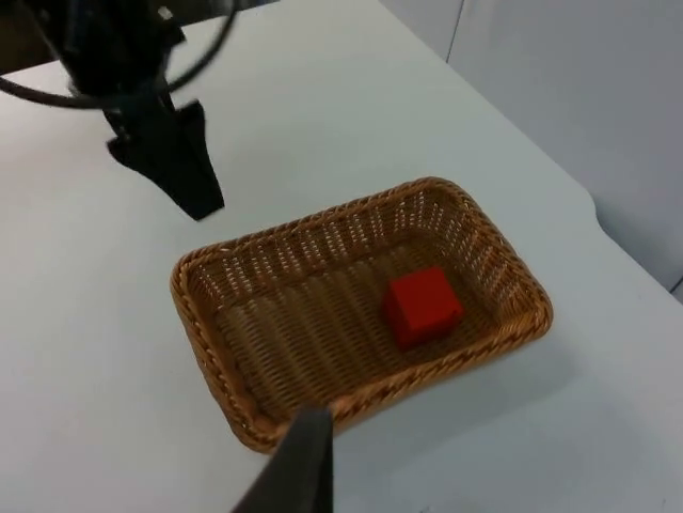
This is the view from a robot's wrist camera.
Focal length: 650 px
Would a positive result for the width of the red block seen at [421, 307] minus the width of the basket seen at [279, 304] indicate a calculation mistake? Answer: yes
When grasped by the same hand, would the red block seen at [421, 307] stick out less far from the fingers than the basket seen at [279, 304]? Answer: yes
